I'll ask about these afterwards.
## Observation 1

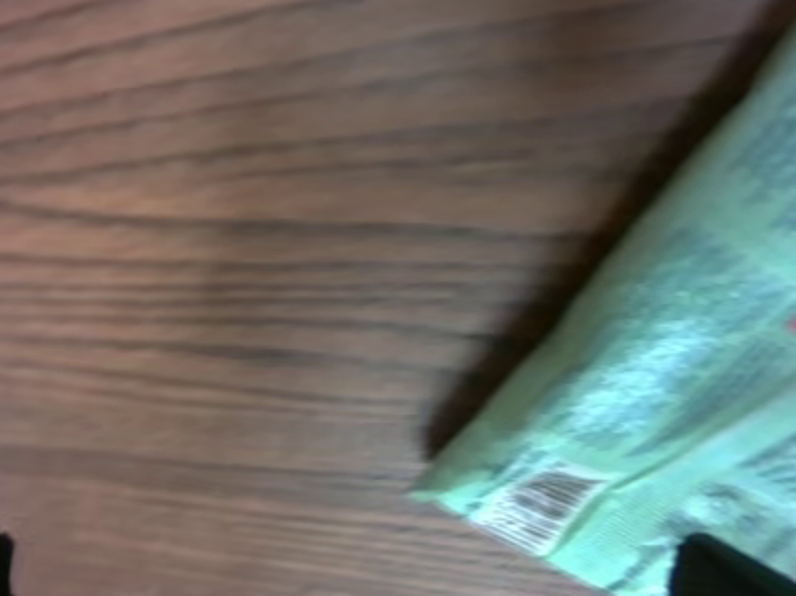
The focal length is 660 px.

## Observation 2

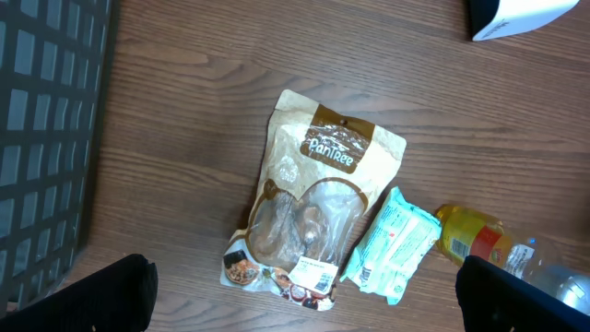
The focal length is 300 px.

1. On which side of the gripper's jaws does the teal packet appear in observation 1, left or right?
Right
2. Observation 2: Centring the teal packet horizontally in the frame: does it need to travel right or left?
Left
